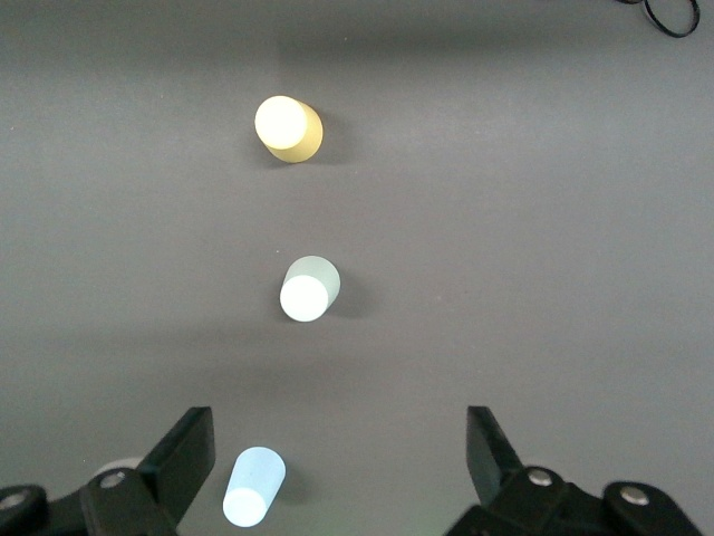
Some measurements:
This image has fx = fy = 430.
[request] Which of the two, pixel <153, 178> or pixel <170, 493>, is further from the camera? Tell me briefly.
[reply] The farther one is pixel <153, 178>.
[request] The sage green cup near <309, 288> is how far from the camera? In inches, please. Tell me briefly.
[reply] Roughly 19.8 inches from the viewpoint.
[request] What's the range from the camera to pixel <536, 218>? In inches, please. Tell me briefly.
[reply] Its depth is about 22.6 inches.
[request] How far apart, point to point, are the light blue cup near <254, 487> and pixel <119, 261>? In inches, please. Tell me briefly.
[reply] The distance is about 14.0 inches.
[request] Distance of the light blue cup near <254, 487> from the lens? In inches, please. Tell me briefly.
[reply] Depth: 22.2 inches.
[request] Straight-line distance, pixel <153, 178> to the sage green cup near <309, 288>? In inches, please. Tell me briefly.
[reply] Somewhere around 10.5 inches.
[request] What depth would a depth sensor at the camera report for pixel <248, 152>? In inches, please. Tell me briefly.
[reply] Looks like 22.2 inches.
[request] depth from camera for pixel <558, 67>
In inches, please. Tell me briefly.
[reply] Roughly 21.2 inches from the viewpoint.
